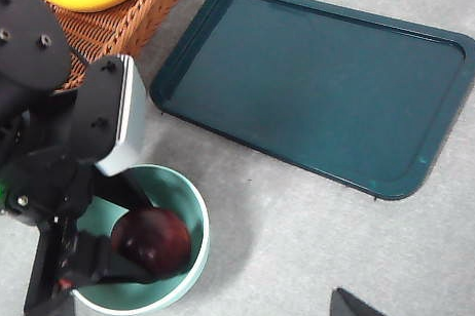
Check the length of the dark teal tray. Answer in a sentence. Based on the photo, the length of the dark teal tray is estimated at 266 millimeters.
Okay, the bowl versus the basket: which one's closer to the camera? Answer in a sentence. Comparing the bowl with the basket, the nearer to the camera is the bowl.
